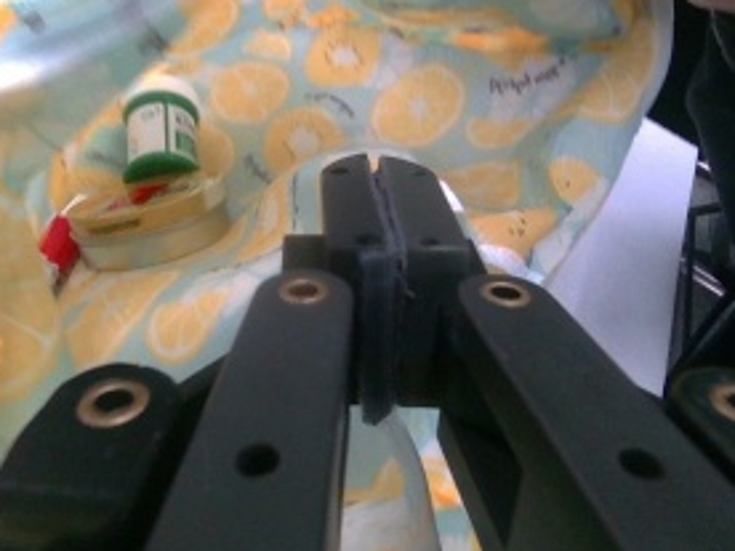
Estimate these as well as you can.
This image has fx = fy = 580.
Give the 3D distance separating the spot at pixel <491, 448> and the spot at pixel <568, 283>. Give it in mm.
About 316 mm.
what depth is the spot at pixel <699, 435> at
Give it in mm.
Somewhere near 65 mm.
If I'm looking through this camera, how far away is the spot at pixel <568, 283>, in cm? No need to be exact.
I'd say 38 cm.
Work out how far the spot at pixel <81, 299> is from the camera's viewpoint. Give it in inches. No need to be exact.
It's about 10 in away.
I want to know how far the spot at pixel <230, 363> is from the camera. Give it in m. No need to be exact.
That's 0.07 m.
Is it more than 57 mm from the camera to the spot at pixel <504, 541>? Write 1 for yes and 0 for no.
1
